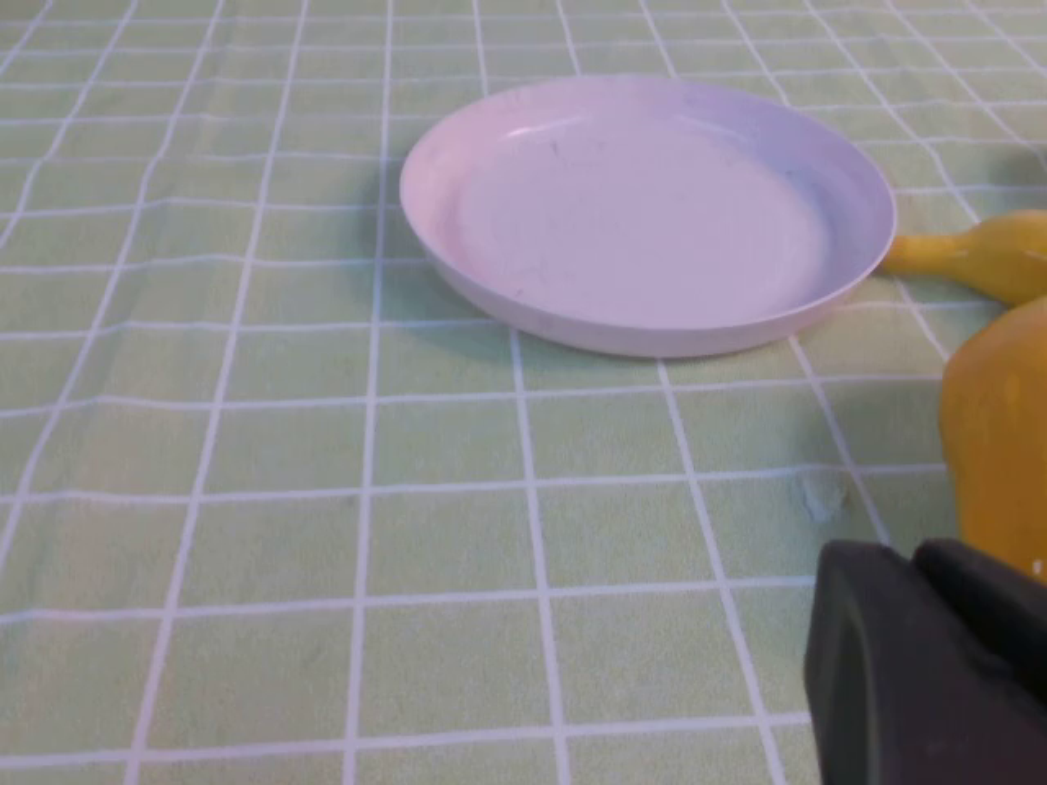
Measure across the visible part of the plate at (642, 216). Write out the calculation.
Real size ≈ 18.1 cm
Edges: (406, 217), (894, 217)
Size in pixels = 894 − 406 = 488 px
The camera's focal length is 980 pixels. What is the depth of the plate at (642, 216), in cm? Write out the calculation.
Depth = focal length × real size ÷ size in pixels = 980 × 18.1 ÷ 488 = 36.3 cm
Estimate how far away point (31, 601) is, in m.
0.260
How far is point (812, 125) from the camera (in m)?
0.423
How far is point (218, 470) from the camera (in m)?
0.296
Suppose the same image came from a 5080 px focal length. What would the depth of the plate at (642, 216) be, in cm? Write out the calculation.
Depth = focal length × real size ÷ size in pixels = 5080 × 18.1 ÷ 488 = 188.4 cm
